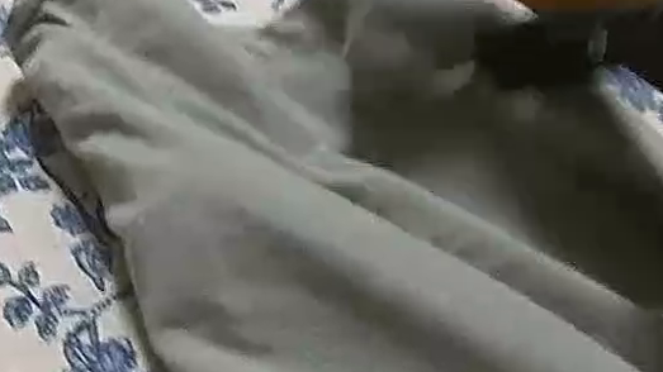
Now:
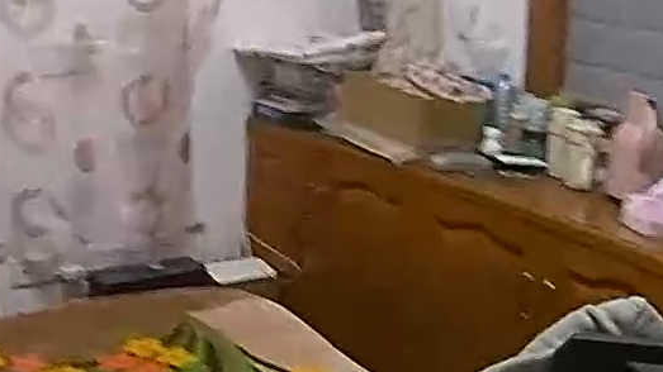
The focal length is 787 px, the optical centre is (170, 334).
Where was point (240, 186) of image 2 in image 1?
out of view
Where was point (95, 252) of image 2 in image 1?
out of view
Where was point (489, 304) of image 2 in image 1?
out of view
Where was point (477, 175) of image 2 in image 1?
out of view
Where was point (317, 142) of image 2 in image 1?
out of view
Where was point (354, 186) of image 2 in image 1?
out of view
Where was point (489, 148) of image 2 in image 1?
out of view
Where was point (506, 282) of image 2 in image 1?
out of view
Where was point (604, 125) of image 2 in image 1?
out of view
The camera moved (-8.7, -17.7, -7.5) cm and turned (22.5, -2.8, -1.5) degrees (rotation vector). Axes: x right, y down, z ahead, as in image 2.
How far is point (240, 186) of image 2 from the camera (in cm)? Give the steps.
Same point in image 1: out of view, so can't triangulate
Depth ≈ 221.4 cm
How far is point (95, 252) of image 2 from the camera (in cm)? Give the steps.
Same point in image 1: out of view, so can't triangulate
Depth ≈ 206.3 cm
